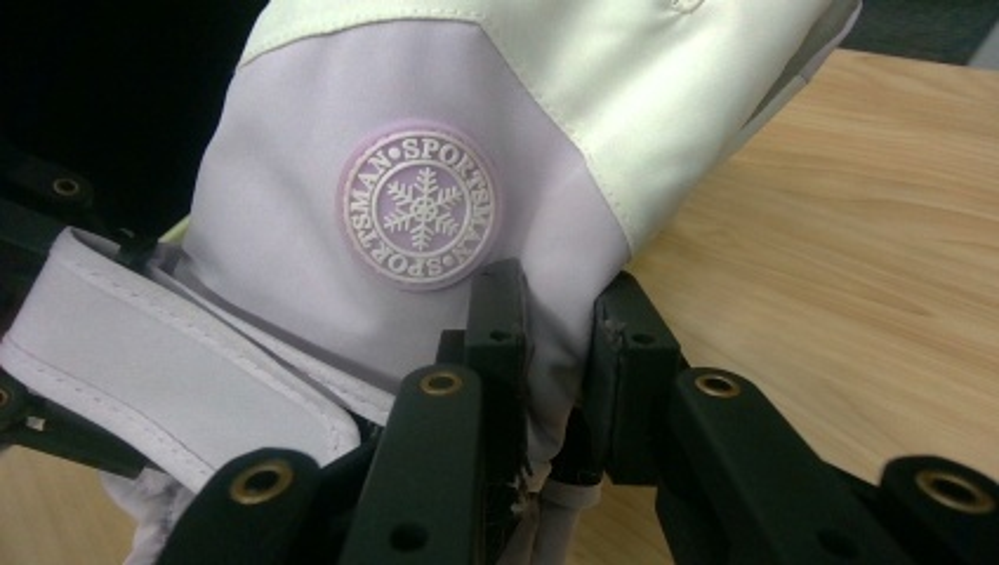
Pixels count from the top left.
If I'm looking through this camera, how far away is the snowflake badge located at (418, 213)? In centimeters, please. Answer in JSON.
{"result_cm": 9.1}
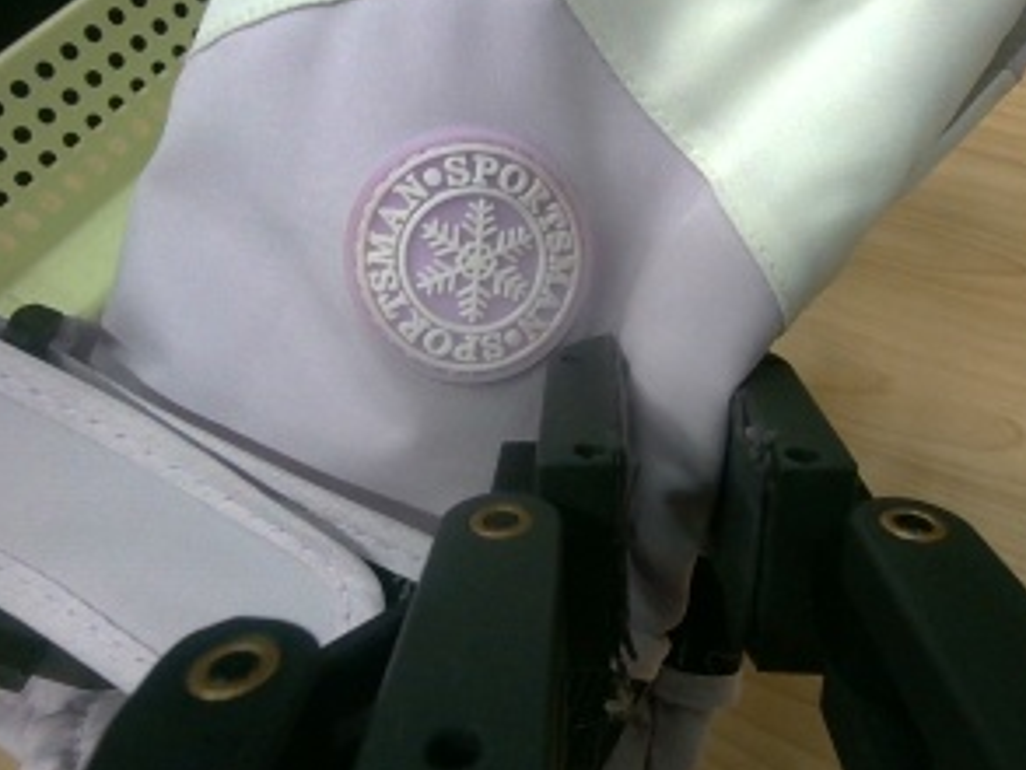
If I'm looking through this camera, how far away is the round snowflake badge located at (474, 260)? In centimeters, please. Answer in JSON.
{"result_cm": 9.1}
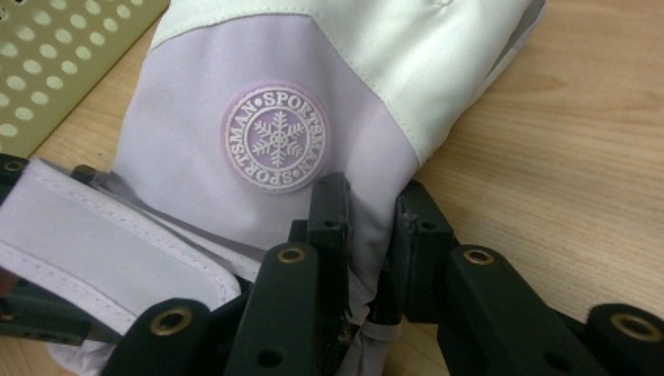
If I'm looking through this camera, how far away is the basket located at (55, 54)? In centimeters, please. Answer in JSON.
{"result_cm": 23.9}
